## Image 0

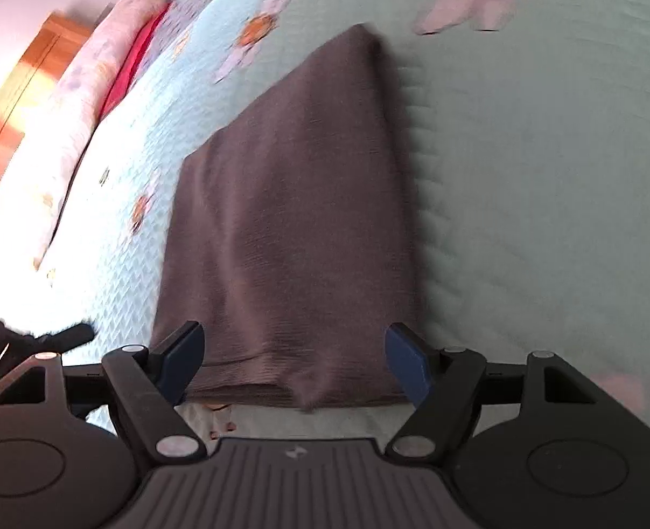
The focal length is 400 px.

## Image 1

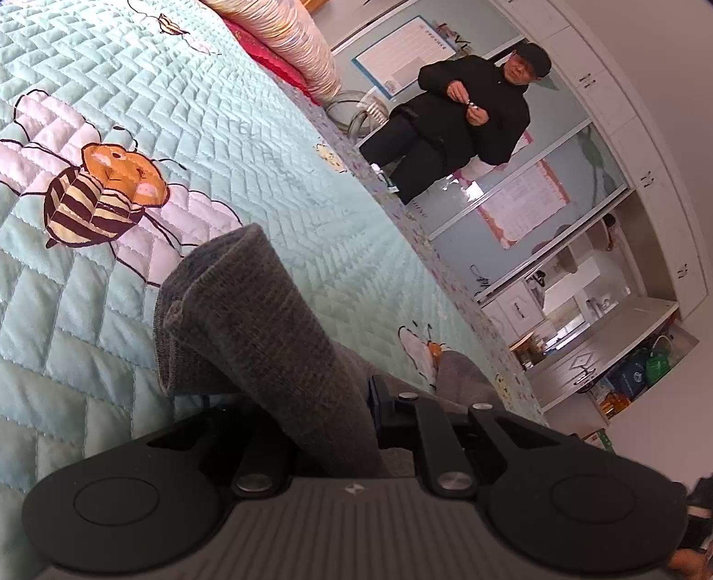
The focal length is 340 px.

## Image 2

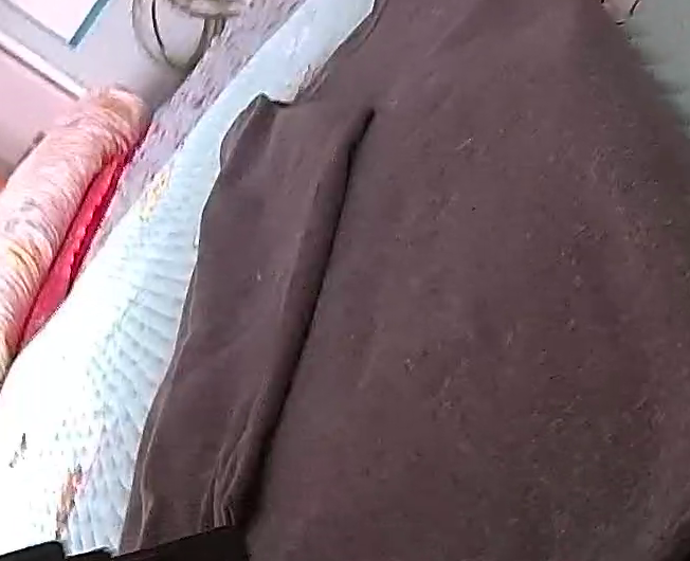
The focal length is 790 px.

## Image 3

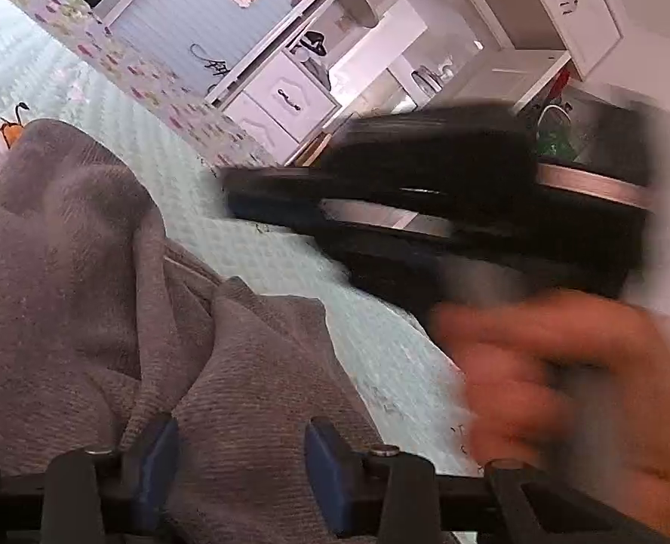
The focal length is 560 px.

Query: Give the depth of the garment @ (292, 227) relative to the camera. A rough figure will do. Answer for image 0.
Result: About 22 cm from the camera.
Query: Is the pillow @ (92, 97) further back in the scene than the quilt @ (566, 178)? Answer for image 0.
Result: Yes
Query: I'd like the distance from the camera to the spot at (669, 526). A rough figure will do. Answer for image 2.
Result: Roughly 12 cm from the viewpoint.
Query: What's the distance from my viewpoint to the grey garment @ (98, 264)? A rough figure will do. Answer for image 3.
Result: Its depth is about 20 cm.
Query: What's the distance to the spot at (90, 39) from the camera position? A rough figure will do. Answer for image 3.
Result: I'd estimate 76 cm.
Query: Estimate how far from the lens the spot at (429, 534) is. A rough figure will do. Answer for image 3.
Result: Roughly 7 cm from the viewpoint.
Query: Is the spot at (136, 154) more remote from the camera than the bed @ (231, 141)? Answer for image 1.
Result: No
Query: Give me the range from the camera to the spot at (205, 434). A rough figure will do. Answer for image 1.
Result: 7 cm or so.
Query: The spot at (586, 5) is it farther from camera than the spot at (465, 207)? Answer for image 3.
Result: Yes
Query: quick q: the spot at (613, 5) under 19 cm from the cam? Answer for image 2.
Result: No
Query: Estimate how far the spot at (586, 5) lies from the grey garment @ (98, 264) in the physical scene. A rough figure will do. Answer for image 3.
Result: My estimate is 301 cm.
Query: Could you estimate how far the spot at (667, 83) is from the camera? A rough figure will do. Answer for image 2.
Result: Somewhere near 24 cm.
